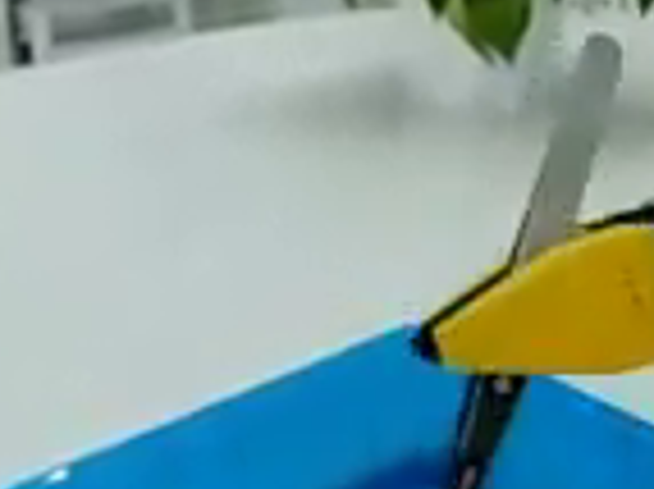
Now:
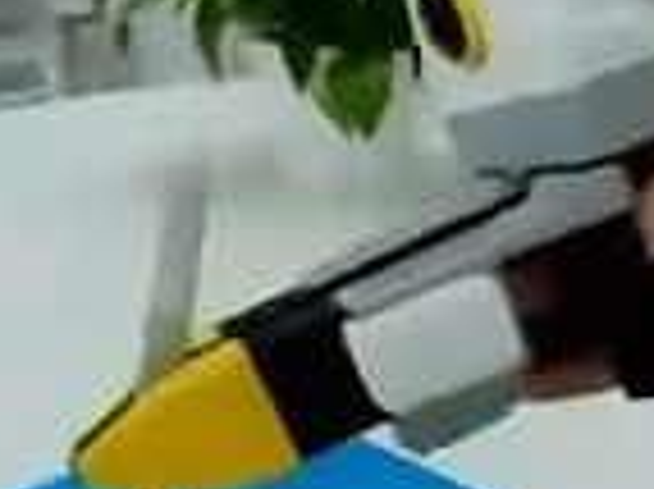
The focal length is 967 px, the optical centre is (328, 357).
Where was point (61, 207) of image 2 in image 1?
[197, 140]
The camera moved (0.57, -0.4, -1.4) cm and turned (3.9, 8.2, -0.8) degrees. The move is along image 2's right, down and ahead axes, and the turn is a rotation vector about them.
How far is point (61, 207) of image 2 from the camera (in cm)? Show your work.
Same point in image 1: (197, 140)
Lens distortion: too large to triangulate
Estimated depth ≈ 74.3 cm
